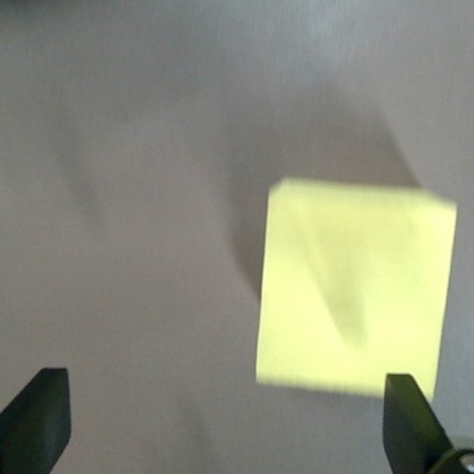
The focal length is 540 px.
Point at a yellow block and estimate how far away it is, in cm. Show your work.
Location: (357, 260)
Opposite edges: (263, 281), (445, 296)
Size in the image = √((445 - 263)² + (296 - 281)²) = 183 px
True size ≈ 5.9 cm
Distance = focal length × true size / size in the image = 540 × 5.9 / 183 = 17.4 cm
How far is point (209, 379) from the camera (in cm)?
24.8
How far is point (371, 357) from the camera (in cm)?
17.7
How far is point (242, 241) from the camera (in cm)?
23.9
